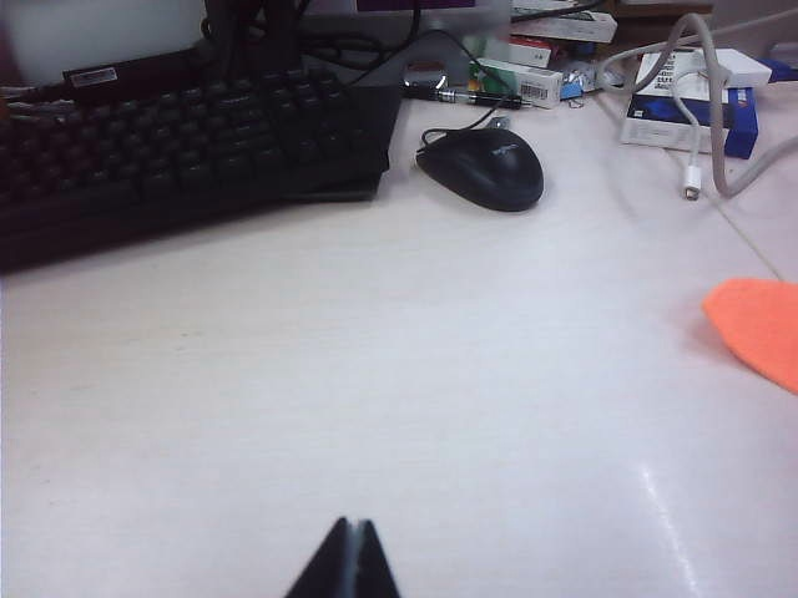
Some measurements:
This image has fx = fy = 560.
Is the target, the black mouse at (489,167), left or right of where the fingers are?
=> right
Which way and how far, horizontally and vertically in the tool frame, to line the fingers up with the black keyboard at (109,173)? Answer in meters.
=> left 0.188 meters, down 0.027 meters
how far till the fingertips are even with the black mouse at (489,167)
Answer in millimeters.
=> approximately 315 millimeters
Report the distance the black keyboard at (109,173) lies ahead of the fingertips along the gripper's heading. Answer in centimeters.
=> approximately 29.5 centimeters
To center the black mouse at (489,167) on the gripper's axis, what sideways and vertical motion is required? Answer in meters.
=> right 0.060 meters, down 0.028 meters
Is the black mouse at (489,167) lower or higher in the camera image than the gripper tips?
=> higher
